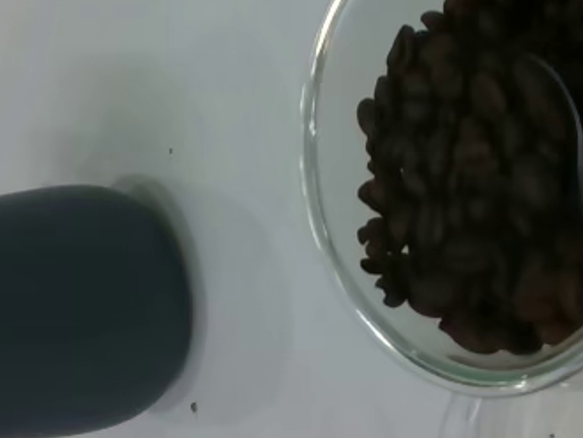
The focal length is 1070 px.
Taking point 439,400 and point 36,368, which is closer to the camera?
point 439,400

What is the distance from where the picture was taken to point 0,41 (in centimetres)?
50.7

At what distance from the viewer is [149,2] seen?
0.404 meters

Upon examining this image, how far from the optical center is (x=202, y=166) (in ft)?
1.267

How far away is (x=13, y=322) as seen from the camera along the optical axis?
35.0 centimetres

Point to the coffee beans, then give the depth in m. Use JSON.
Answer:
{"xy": [492, 172], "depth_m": 0.193}

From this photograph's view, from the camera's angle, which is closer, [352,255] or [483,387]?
[483,387]

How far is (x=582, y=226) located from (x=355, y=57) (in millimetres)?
61

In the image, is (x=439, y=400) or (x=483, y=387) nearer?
(x=483, y=387)

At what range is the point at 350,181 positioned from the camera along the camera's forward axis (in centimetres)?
22.0

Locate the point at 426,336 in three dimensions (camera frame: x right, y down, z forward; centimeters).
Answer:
(2.6, 2.3, 20.8)

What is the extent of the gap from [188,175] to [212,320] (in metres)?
0.054

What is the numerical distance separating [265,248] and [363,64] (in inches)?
5.95

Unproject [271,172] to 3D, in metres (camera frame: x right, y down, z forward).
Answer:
(-0.007, -0.016, 0.356)

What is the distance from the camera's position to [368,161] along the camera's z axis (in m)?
0.219

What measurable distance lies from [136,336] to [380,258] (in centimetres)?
18.1

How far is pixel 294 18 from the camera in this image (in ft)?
1.115

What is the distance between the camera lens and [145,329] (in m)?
0.381
